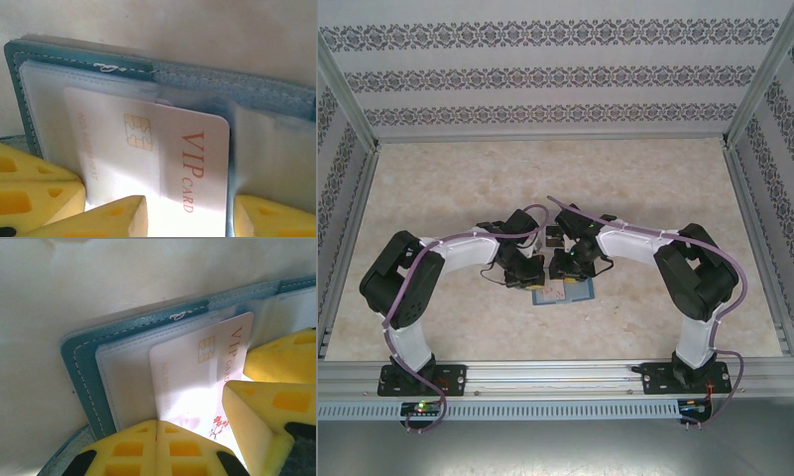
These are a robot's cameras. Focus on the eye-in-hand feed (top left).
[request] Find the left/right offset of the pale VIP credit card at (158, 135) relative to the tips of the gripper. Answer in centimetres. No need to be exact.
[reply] 1 cm to the left
